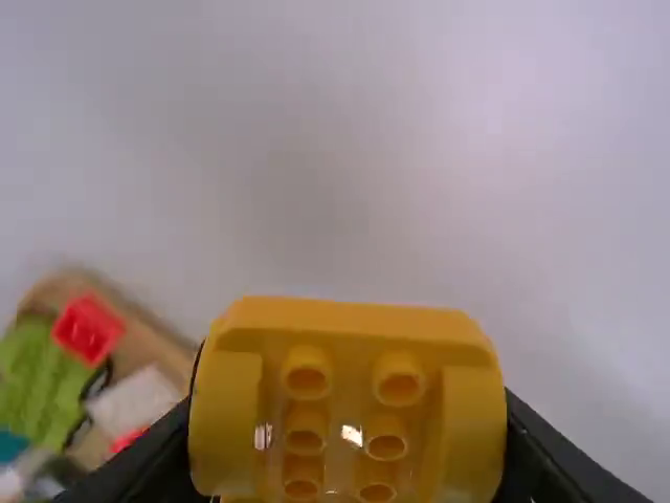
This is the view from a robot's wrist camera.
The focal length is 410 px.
Where does the red block near (89, 328) sit laterally compared with the fingertips?
a: left: 151 millimeters
b: right: 151 millimeters
a: left: 151 millimeters
Tell the distance of the fingers tips to the yellow block near (345, 420).
a: 21 millimeters
b: 43 millimeters
a: 21 millimeters
The white block near (137, 402), left of the hand or right of it?
a: left
b: right
a: left
how far ahead along the gripper direction is the white block near (137, 402)
a: 186 millimeters
b: 128 millimeters
c: 269 millimeters
b: 128 millimeters
how far ahead of the gripper tips is the red block near (89, 328) along its axis
a: 126 millimeters
b: 58 millimeters
a: 126 millimeters
